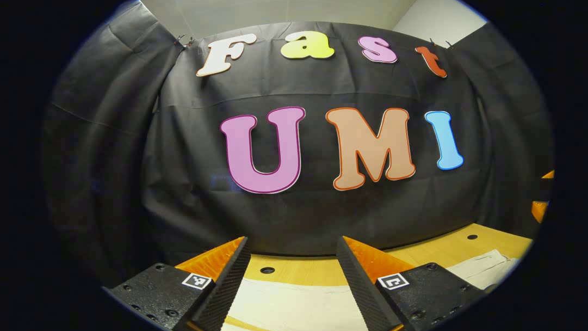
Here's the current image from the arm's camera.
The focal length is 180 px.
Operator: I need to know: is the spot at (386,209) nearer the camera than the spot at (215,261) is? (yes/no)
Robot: no
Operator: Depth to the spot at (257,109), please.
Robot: 22.7 in, roughly.
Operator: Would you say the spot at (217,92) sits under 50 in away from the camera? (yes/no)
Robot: yes
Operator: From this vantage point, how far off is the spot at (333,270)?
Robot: Somewhere near 18.6 in.
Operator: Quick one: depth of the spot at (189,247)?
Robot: It's roughly 23.0 in from the lens.
